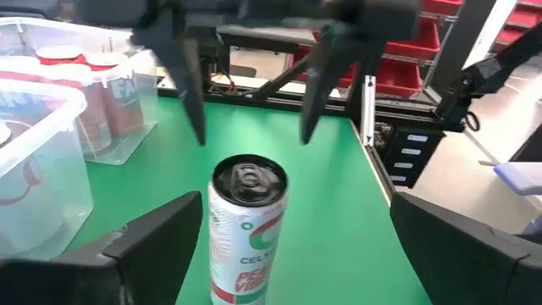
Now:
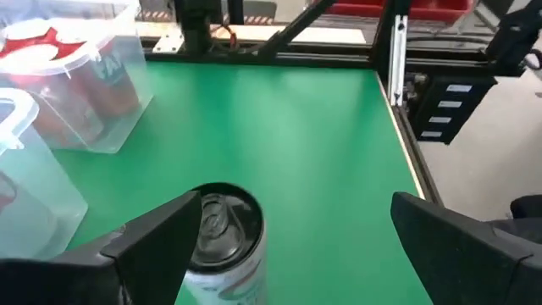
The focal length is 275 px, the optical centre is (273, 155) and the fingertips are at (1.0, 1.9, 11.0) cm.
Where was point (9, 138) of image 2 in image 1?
[63, 121]
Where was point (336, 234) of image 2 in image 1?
[327, 242]
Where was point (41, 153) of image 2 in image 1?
[72, 146]
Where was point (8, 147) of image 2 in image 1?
[60, 130]
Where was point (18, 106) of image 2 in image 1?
[70, 99]
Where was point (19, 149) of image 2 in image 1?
[67, 132]
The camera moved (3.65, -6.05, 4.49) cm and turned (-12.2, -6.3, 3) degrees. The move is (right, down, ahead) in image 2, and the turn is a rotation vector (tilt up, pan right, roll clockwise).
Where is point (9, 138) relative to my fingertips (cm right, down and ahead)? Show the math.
Match in image 1: (63, 121)
Lens distortion: small
Without the rotation = (63, 121) rotated by (12.2, 6.3, -3) degrees = (97, 74)
Parallax in x = 97 − 9 = 88 px
Pixels from centre = 97 − 273 = -176 px
Depth = (focal length × move right − pixels from centre × move ahead) / parallax = (275 × 3.65 − (-176) × 4.49) / 88 = (1003.75 − (-790.24)) / 88 = 1793.99 / 88 = 20.4 cm
Right of the camera ≈ -19.8 cm
Down from the camera ≈ -1.2 cm
Offset = (right, down, depth) − fingertips = (-19.8, -1.2, 20.4) − (1.0, 1.9, 11.0) = (-20.8, -3.1, 9.4) cm
Between the fingers? no
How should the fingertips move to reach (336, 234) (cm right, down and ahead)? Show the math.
Match in image 1: (327, 242)
Lens distortion: small
Without the rotation = (327, 242) rotated by (12.2, 6.3, -3) degrees = (359, 179)
Parallax in y = 179 − 234 = -55 px
Pixels from centre = 179 − 155 = 24 px
Depth = (focal length × move down − pixels from centre × move ahead) / parallax = (275 × (-6.05) − 24 × 4.49) / (-55) = (-1663.75 − 107.76) / (-55) = -1771.51 / (-55) = 32.2 cm
Right of the camera = (x − centre x) × depth / focal length = (336 − 273) × 32.2 / 275 = 7.4 cm
Down from the camera = (y − centre y) × depth / focal length = (234 − 155) × 32.2 / 275 = 9.3 cm
Offset = (right, down, depth) − fingertips = (7.4, 9.3, 32.2) − (1.0, 1.9, 11.0) = (6.4, 7.4, 21.2) cm
Between the fingers? no
